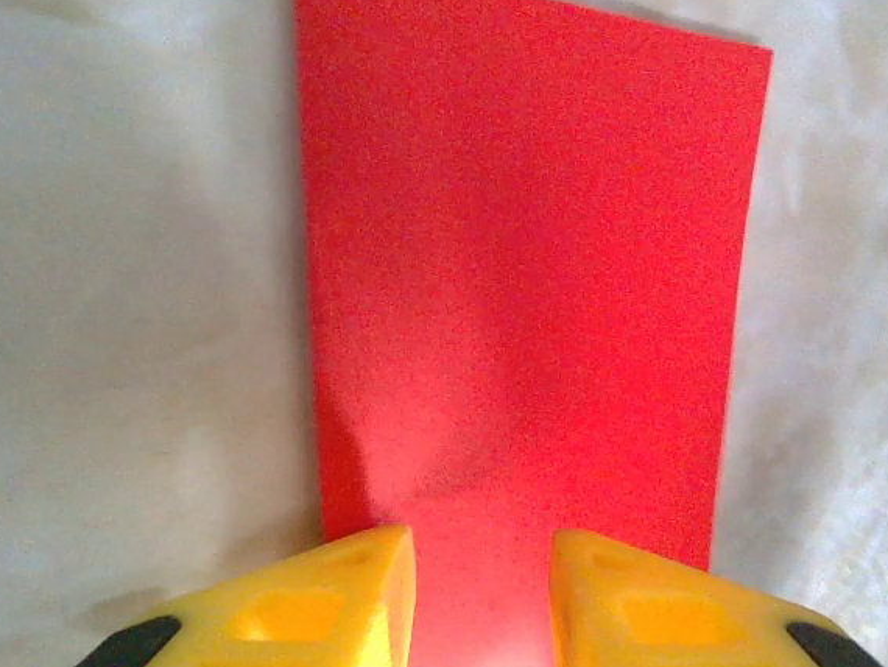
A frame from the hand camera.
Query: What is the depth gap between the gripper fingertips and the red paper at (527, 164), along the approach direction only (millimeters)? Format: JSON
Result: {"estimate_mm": 26}
